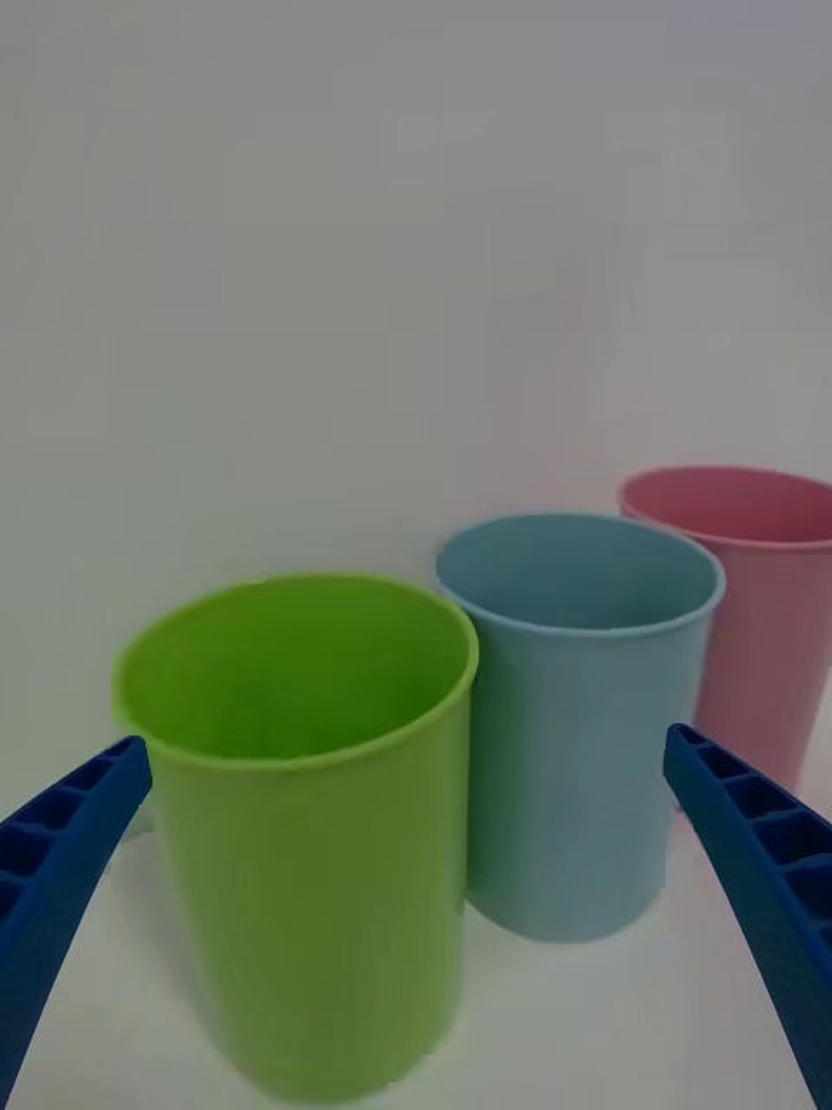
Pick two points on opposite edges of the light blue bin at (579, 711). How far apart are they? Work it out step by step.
Real size ≈ 26.1 cm
Edge pixels: (573, 513), (616, 931)
Apparent size = √((616 − 573)² + (931 − 513)²) = 420 px
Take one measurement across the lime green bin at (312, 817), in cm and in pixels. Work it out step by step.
Real size ≈ 13.8 cm
Edge pixels: (162, 838), (465, 838)
Apparent size = 465 − 162 = 303 px
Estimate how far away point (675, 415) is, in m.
0.602
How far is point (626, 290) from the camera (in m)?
0.550
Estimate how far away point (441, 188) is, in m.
0.461
